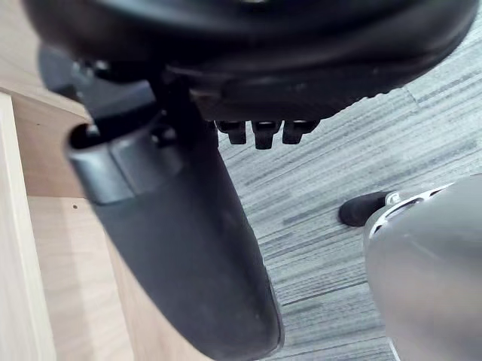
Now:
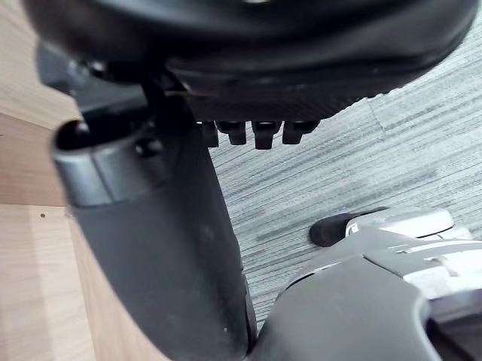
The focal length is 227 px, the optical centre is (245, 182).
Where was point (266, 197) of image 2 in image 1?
[292, 180]
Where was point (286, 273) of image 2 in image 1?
[316, 255]
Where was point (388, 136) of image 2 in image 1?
[422, 108]
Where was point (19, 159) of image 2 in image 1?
[53, 148]
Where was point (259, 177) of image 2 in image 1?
[284, 160]
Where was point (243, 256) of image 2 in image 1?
[270, 240]
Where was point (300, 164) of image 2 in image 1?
[327, 143]
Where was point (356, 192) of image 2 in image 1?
[389, 169]
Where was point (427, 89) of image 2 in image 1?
[462, 57]
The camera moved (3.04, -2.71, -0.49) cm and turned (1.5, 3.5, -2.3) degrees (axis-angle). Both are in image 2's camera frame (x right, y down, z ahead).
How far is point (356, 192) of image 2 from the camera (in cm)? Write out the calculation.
Same point in image 1: (389, 169)
Lens distortion: small
Without the rotation = (389, 169) rotated by (-1.5, -3.5, 2.3) degrees = (370, 181)
Disparity in x = 370 - 356 = 14 px
Pixels from centre = 370 - 245 = 125 px
Depth = (focal length · move right - pixels from centre · move ahead) / disparity = (227 · 3.04 - 125 · (-0.49)) / 14 = (690.08 - (-61.25)) / 14 = 751.33 / 14 = 53.7 cm
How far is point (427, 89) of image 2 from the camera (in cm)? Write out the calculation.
Same point in image 1: (462, 57)
Lens distortion: too large to triangulate
Estimated depth ≈ 51.2 cm
